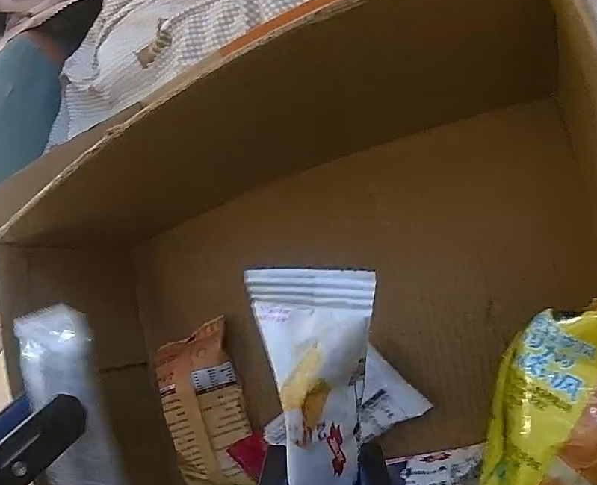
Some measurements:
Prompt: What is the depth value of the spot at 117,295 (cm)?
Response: approximately 28.3 cm

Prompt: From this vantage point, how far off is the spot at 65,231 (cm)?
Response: approximately 23.5 cm

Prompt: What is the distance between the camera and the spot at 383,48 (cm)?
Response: approximately 13.8 cm

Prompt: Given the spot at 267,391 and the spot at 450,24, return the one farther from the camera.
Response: the spot at 267,391

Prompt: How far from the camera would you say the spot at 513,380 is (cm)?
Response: approximately 12.0 cm

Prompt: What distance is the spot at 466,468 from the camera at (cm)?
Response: approximately 16.7 cm

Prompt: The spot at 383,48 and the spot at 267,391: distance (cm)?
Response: approximately 17.6 cm

